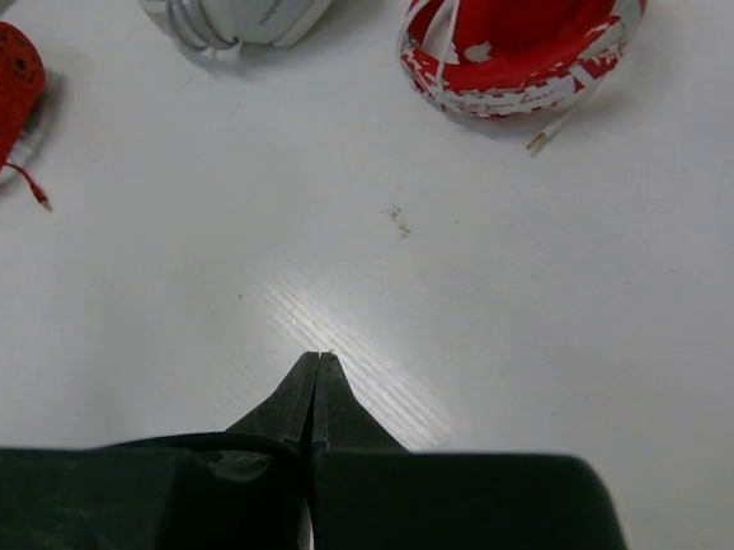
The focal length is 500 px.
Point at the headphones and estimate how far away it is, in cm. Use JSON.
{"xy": [202, 24], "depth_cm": 36.4}
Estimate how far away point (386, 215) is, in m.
0.320
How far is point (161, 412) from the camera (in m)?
0.319
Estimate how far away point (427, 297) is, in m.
0.293
